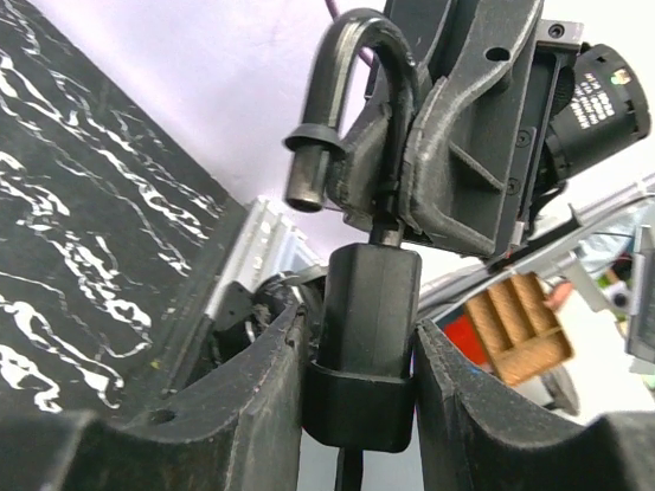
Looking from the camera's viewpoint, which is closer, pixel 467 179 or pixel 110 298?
pixel 467 179

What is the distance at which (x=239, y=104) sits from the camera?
0.682 m

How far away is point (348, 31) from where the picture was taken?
11.4 cm

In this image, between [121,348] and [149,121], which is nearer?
[121,348]

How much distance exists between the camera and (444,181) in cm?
15.6

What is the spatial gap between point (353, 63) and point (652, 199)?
2.273 ft

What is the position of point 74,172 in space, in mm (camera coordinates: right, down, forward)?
(-248, -72, 526)

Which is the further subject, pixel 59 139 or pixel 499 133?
pixel 59 139

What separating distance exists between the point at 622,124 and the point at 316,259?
60.0 centimetres

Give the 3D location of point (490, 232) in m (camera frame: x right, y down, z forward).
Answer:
(0.058, -0.005, 0.178)

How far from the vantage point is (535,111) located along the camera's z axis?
0.200 meters

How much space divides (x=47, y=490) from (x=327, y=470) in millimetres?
578

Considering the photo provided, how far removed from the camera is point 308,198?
11.3cm

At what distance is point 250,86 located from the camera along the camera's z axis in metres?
0.665

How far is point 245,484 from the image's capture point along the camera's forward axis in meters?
0.073

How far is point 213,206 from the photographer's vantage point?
678mm

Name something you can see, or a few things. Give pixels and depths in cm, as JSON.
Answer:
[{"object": "shackle", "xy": [344, 40], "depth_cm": 11.3}, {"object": "black padlock", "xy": [367, 299], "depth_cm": 12.9}]

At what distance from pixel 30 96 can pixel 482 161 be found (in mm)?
509
